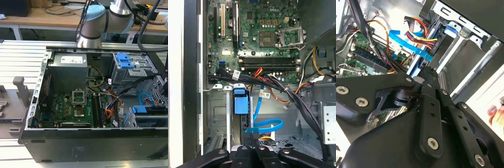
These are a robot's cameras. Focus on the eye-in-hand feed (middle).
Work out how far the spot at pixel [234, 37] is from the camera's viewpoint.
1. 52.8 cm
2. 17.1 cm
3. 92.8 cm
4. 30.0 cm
4.

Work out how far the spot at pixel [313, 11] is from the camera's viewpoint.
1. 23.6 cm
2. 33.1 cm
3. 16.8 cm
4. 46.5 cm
2.

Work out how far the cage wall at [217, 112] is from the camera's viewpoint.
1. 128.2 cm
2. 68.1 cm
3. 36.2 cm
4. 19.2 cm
3.

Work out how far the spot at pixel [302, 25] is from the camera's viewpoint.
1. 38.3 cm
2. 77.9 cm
1.

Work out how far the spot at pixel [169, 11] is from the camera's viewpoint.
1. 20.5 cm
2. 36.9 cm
2.

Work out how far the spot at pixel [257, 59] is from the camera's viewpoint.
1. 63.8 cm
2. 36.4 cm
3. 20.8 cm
2.

